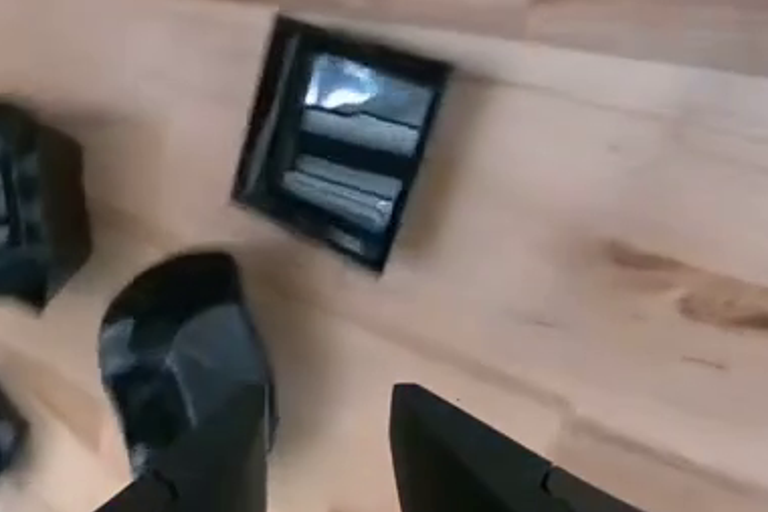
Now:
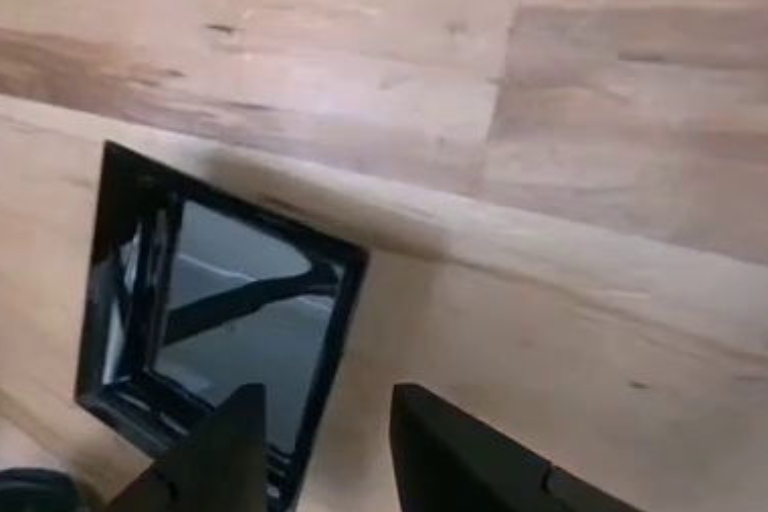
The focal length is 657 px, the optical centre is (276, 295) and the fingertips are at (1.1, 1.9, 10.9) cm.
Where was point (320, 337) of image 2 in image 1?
[413, 138]
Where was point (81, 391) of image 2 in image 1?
[235, 196]
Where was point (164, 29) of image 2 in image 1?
out of view
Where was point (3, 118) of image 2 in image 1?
[172, 13]
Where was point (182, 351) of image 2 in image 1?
[307, 164]
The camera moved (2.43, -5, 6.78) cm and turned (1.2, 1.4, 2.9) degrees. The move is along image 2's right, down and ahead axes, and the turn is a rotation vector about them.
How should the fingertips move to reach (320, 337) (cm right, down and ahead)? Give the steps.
In image 1: (413, 138)
Lens distortion: small
Corrected for the turn = (413, 138) rotated by (-1.2, -1.4, -2.9) degrees = (388, 147)
Parallax in y = 147 - 337 = -190 px
Pixels from centre = 147 - 295 = -148 px
Depth = (focal length * move down - pixels from centre * move ahead) / parallax = (657 * (-5) - (-148) * 6.78) / (-190) = (-3285 - (-1003.44)) / (-190) = -2281.56 / (-190) = 12.0 cm
Right of the camera = (x - centre x) * depth / focal length = (320 - 276) * 12.0 / 657 = 0.8 cm
Down from the camera = (y - centre y) * depth / focal length = (337 - 295) * 12.0 / 657 = 0.8 cm
Offset = (right, down, depth) - fingertips = (0.8, 0.8, 12.0) - (1.1, 1.9, 10.9) = (-0.3, -1.1, 1.1) cm
Would closing now pinch that exact spot? maybe
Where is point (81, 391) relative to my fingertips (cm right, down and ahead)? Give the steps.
In image 1: (235, 196)
Lens distortion: small
Corrected for the turn = (235, 196) rotated by (-1.2, -1.4, -2.9) degrees = (214, 212)
Parallax in y = 212 - 391 = -179 px
Pixels from centre = 212 - 295 = -83 px
Depth = (focal length * move down - pixels from centre * move ahead) / parallax = (657 * (-5) - (-83) * 6.78) / (-179) = (-3285 - (-562.74)) / (-179) = -2722.26 / (-179) = 15.2 cm
Right of the camera = (x - centre x) * depth / focal length = (81 - 276) * 15.2 / 657 = -4.5 cm
Down from the camera = (y - centre y) * depth / focal length = (391 - 295) * 15.2 / 657 = 2.2 cm
Offset = (right, down, depth) - fingertips = (-4.5, 2.2, 15.2) - (1.1, 1.9, 10.9) = (-5.6, 0.3, 4.3) cm
Would closing now pinch that exact spot? no
